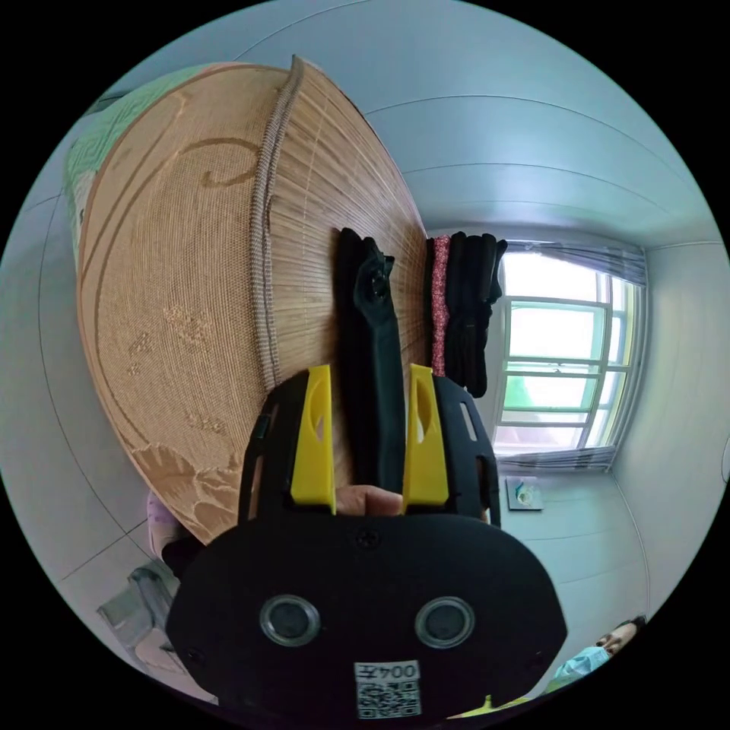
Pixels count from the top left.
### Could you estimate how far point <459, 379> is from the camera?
~72.5 cm

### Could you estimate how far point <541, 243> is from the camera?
~139.3 cm

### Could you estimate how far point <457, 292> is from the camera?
~63.3 cm

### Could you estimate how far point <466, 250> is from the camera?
~57.6 cm

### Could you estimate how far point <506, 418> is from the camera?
~225.5 cm

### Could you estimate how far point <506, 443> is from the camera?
~235.5 cm

